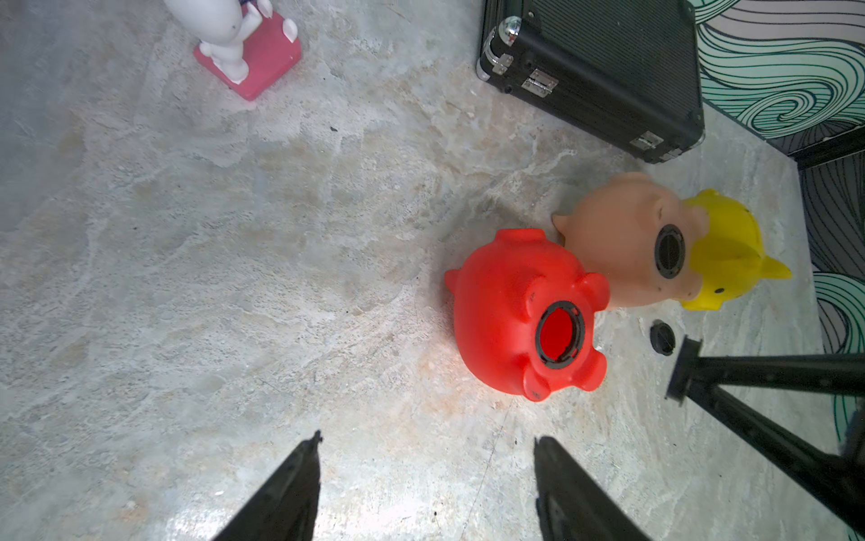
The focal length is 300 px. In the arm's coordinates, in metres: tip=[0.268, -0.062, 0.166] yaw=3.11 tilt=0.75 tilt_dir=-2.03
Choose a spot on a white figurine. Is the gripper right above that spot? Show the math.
White figurine: at (225, 33)
Spot straight below the gripper: (352, 383)
Offset right in the image ≈ -0.098 m
Offset up in the image ≈ 0.212 m
Image right, in the arm's axes = (cos(yaw), sin(yaw)) = (cos(3.11), sin(3.11)) = (-1.000, 0.032)
Image up, in the arm's axes = (-sin(yaw), cos(yaw)) = (-0.032, -1.000)
Move = offset right × image right + offset up × image up = -0.098 × (-1.000, 0.032) + 0.212 × (-0.032, -1.000) = (0.091, -0.215) m
Goal = tip + move = (0.268, -0.062) + (0.091, -0.215) = (0.359, -0.277) m
Distance to move = √(0.091² + (-0.215)²) = 0.233 m
Lined up (within 0.02 m)? 0.233 ≥ 0.02, so no
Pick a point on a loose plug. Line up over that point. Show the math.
Loose plug: at (662, 337)
Spot straight below the gripper: (352, 383)
Offset right in the image ≈ 0.378 m
Offset up in the image ≈ 0.034 m
Image right, in the arm's axes = (cos(yaw), sin(yaw)) = (cos(3.11), sin(3.11)) = (-1.000, 0.032)
Image up, in the arm's axes = (-sin(yaw), cos(yaw)) = (-0.032, -1.000)
Move = offset right × image right + offset up × image up = 0.378 × (-1.000, 0.032) + 0.034 × (-0.032, -1.000) = (-0.379, -0.022) m
Goal = tip + move = (0.268, -0.062) + (-0.379, -0.022) = (-0.111, -0.084) m
Distance to move = √((-0.379)² + (-0.022)²) = 0.380 m
Lined up already (within 0.02 m)? 0.380 ≥ 0.02, so no
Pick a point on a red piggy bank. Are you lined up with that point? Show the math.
Red piggy bank: at (510, 300)
Spot straight below the gripper: (352, 383)
Offset right in the image ≈ 0.086 m
Offset up in the image ≈ 0.056 m
Image right, in the arm's axes = (cos(yaw), sin(yaw)) = (cos(3.11), sin(3.11)) = (-1.000, 0.032)
Image up, in the arm's axes = (-sin(yaw), cos(yaw)) = (-0.032, -1.000)
Move = offset right × image right + offset up × image up = 0.086 × (-1.000, 0.032) + 0.056 × (-0.032, -1.000) = (-0.088, -0.053) m
Goal = tip + move = (0.268, -0.062) + (-0.088, -0.053) = (0.180, -0.115) m
Distance to move = √((-0.088)² + (-0.053)²) = 0.103 m
Lined up (within 0.02 m)? 0.103 ≥ 0.02, so no
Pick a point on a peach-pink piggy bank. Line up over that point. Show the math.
Peach-pink piggy bank: at (618, 243)
Spot straight below the gripper: (352, 383)
Offset right in the image ≈ 0.209 m
Offset up in the image ≈ 0.108 m
Image right, in the arm's axes = (cos(yaw), sin(yaw)) = (cos(3.11), sin(3.11)) = (-1.000, 0.032)
Image up, in the arm's axes = (-sin(yaw), cos(yaw)) = (-0.032, -1.000)
Move = offset right × image right + offset up × image up = 0.209 × (-1.000, 0.032) + 0.108 × (-0.032, -1.000) = (-0.212, -0.101) m
Goal = tip + move = (0.268, -0.062) + (-0.212, -0.101) = (0.056, -0.163) m
Distance to move = √((-0.212)² + (-0.101)²) = 0.235 m
Lined up already (within 0.02 m)? 0.235 ≥ 0.02, so no
